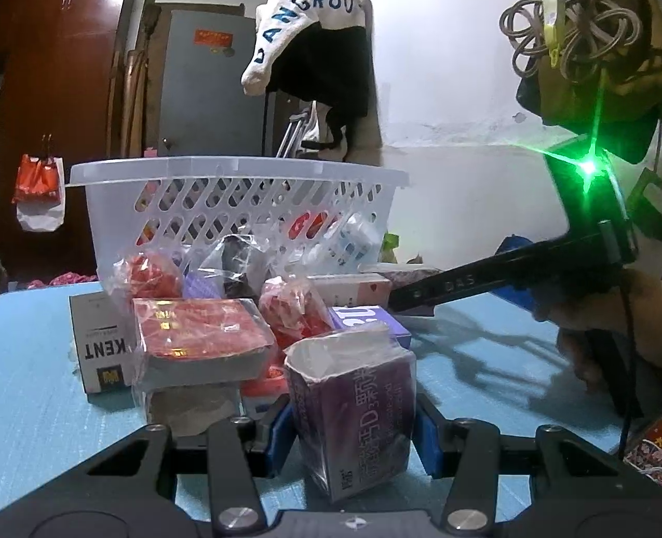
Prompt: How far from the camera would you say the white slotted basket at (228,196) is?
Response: 0.259 metres

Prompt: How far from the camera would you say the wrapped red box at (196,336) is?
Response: 0.149 metres

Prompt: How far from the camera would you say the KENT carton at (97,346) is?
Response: 0.189 metres

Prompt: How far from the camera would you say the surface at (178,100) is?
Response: 2.321 metres

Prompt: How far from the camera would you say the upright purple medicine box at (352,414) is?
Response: 0.120 metres

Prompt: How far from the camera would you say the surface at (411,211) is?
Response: 1.202 metres

